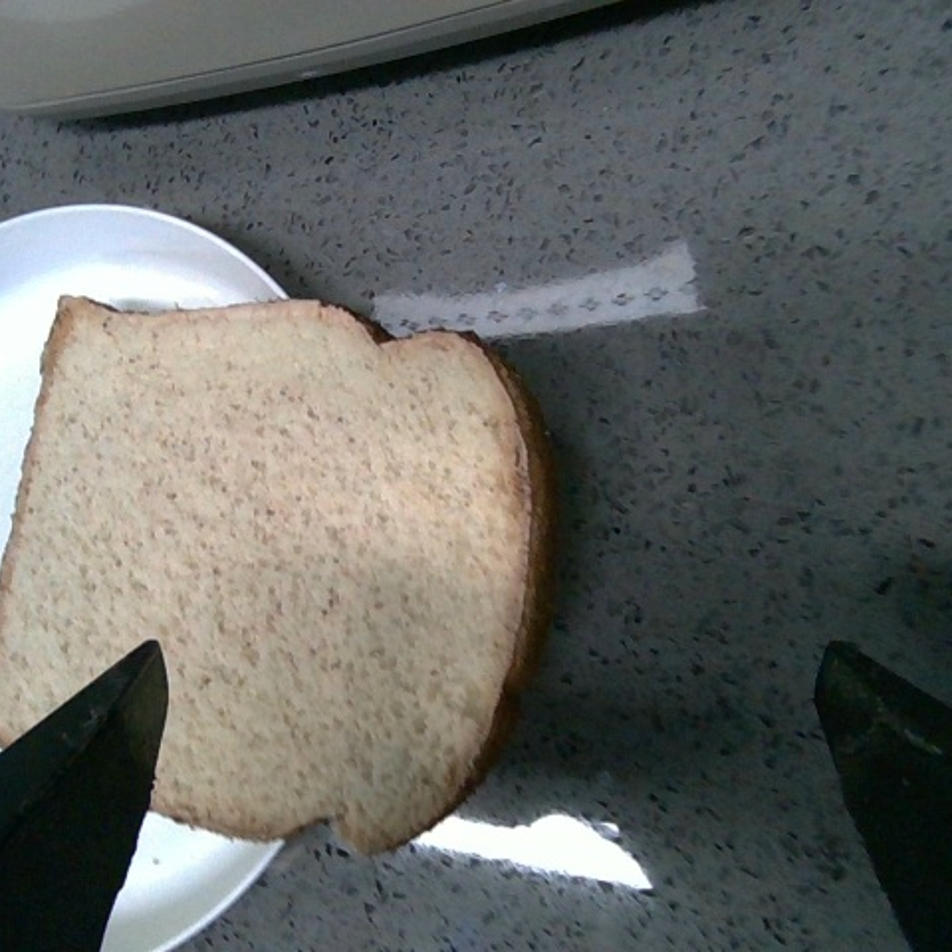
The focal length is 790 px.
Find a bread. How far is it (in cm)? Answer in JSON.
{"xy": [276, 576], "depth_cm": 15.0}
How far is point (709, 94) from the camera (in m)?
0.171
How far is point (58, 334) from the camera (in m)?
0.191
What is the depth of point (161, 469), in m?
0.169
